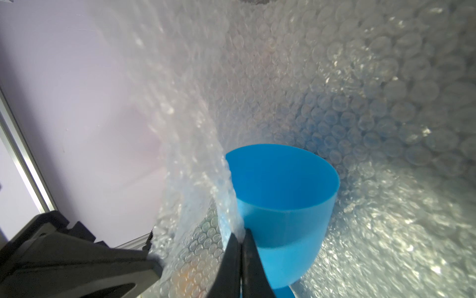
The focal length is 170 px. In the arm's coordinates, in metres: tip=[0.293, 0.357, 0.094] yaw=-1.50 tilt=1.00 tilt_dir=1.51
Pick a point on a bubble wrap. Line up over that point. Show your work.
Bubble wrap: pixel (347, 80)
Where the gripper would land: (324, 192)
Error right in the image ≈ 0.001 m
Error up in the image ≈ 0.080 m
Image right, in the arm's axes = (cos(yaw), sin(yaw)) = (cos(-1.50), sin(-1.50)) = (0.071, -0.997)
Image up, in the arm's axes = (-sin(yaw), cos(yaw)) = (0.997, 0.071)
Move = error right × image right + error up × image up = 0.001 × (0.071, -0.997) + 0.080 × (0.997, 0.071) = (0.080, 0.005) m
Goal = tip + move = (0.293, 0.357) + (0.080, 0.005) = (0.373, 0.362) m
Length of the move = √(0.080² + 0.005²) = 0.080 m
Lined up before the move (within 0.02 m)? 0.080 ≥ 0.02, so no
